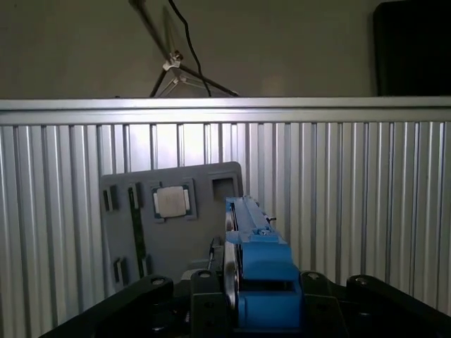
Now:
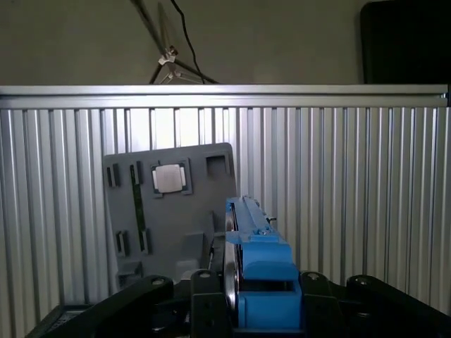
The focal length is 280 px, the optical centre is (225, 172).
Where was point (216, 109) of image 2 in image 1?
[224, 125]
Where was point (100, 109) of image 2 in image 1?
[97, 125]
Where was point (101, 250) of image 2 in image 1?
[98, 278]
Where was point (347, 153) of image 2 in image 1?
[368, 172]
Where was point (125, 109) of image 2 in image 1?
[124, 125]
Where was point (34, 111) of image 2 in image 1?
[26, 127]
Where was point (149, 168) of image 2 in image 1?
[150, 190]
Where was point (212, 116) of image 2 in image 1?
[219, 132]
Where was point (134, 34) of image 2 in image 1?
[138, 38]
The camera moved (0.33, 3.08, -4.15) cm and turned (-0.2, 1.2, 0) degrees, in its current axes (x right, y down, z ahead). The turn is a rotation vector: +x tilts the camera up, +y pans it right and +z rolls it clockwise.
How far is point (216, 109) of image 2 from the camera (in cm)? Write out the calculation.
Match in image 1: (224, 125)
Lens distortion: small
Without the rotation = (224, 125) rotated by (0.2, -1.2, 0) degrees = (218, 124)
Disparity in y = 124 − 109 = 15 px
Pixels from centre = 124 − 172 = -48 px
Depth = (focal length × move down − pixels from centre × move ahead) / disparity = (280 × 3.08 − (-48) × (-4.15)) / 15 = (862.4 − 199.2) / 15 = 663.2 / 15 = 44.2 cm
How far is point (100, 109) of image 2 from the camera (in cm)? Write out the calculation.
Match in image 1: (97, 125)
Lens distortion: small
Without the rotation = (97, 125) rotated by (0.2, -1.2, 0) degrees = (90, 124)
Disparity in y = 124 − 109 = 15 px
Pixels from centre = 124 − 172 = -48 px
Depth = (focal length × move down − pixels from centre × move ahead) / disparity = (280 × 3.08 − (-48) × (-4.15)) / 15 = (862.4 − 199.2) / 15 = 663.2 / 15 = 44.2 cm
